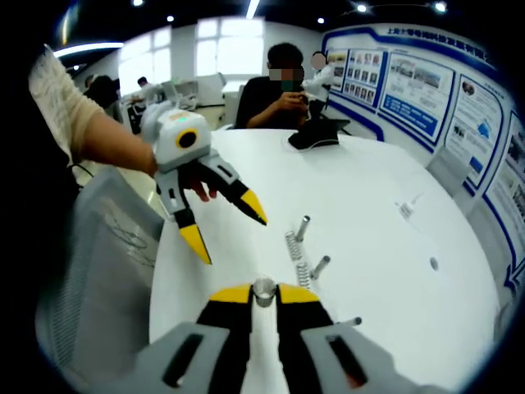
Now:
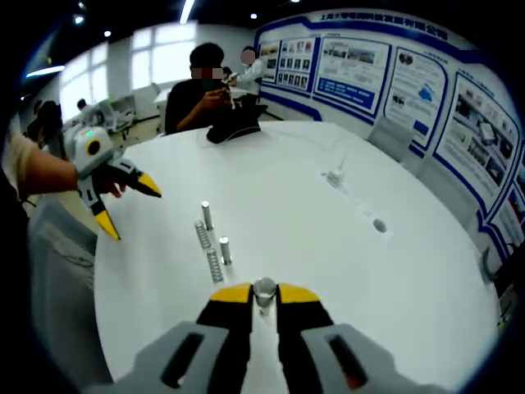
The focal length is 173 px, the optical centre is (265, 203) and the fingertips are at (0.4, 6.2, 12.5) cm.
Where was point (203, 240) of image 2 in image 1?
[293, 250]
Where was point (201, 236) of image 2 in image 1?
[291, 247]
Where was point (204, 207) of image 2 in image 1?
[305, 221]
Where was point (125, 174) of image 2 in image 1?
[223, 182]
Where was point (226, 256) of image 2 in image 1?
[316, 272]
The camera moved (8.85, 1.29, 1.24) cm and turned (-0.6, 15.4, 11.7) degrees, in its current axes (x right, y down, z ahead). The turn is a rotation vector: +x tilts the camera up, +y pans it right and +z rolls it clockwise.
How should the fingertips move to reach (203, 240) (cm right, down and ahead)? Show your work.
In image 1: (293, 250)
Lens distortion: too large to triangulate
Estimated depth ≈ 26.9 cm
Right of the camera ≈ -10.3 cm
Down from the camera ≈ 6.1 cm
Offset = (right, down, depth) − fingertips = (-10.3, 6.1, 26.9) − (0.4, 6.2, 12.5) = (-10.7, -0.1, 14.4) cm
Would the fingertips close on that exact spot? no
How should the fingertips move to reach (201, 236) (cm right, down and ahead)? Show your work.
In image 1: (291, 247)
Lens distortion: too large to triangulate
Estimated depth ≈ 27.3 cm
Right of the camera ≈ -10.7 cm
Down from the camera ≈ 5.6 cm
Offset = (right, down, depth) − fingertips = (-10.7, 5.6, 27.3) − (0.4, 6.2, 12.5) = (-11.1, -0.6, 14.8) cm
Would the fingertips close on that exact spot? no
